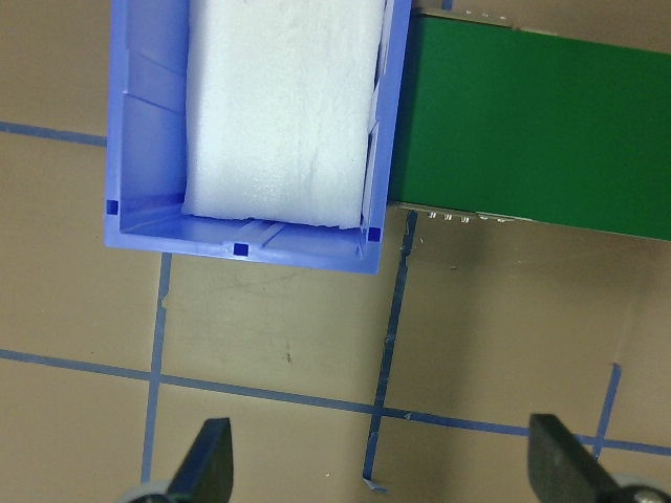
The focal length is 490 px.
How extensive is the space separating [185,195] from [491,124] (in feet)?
0.909

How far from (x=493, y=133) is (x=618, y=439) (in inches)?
14.31

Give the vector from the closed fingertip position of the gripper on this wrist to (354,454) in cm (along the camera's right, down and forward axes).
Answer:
(0.5, 16.0, 36.5)

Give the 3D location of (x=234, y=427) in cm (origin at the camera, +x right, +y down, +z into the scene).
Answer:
(-11.2, 18.7, 52.3)

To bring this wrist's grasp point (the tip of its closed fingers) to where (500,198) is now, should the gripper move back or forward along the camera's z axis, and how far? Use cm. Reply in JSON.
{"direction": "forward", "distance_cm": 24.6}

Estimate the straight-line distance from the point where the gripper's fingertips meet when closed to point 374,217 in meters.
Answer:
0.210

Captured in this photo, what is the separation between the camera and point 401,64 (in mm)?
334

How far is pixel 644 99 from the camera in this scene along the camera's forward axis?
39.2cm

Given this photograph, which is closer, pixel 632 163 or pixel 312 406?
pixel 632 163

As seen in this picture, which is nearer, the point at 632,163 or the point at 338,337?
the point at 632,163

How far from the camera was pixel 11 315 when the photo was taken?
507mm

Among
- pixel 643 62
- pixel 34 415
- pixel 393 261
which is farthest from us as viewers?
pixel 34 415

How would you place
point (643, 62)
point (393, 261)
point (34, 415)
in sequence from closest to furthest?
point (643, 62)
point (393, 261)
point (34, 415)

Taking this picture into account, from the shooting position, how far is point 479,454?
523 mm

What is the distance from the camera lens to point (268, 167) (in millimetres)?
444

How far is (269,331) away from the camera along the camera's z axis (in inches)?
19.86

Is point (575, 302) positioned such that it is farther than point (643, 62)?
Yes

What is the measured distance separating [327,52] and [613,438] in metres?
0.490

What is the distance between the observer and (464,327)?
1.641ft

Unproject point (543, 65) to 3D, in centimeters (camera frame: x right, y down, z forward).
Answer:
(16.5, -15.1, 39.0)

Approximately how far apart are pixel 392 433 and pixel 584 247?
0.903 ft

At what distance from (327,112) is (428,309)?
21.9 centimetres

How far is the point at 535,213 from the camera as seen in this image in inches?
16.04

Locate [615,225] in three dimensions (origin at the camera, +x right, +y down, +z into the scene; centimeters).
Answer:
(23.3, -2.3, 40.7)

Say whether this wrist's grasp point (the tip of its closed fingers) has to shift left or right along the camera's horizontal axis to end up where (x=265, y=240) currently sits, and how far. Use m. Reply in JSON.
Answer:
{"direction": "left", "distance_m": 0.069}

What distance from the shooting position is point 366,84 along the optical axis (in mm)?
431

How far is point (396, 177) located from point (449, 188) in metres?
0.045
